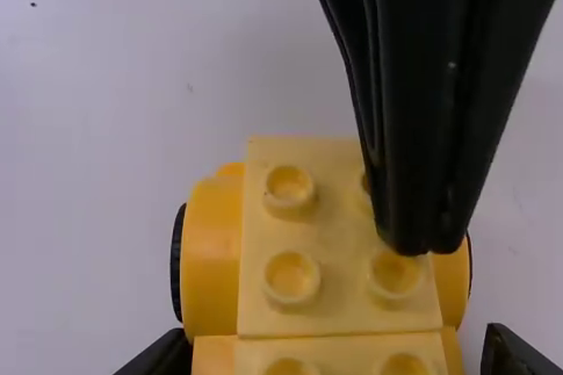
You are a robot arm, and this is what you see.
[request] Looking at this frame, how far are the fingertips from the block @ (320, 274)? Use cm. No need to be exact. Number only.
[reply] 3
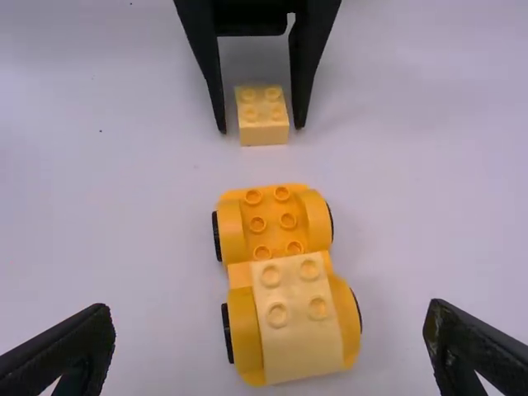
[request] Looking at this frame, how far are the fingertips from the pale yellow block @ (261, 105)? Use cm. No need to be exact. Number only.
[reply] 15
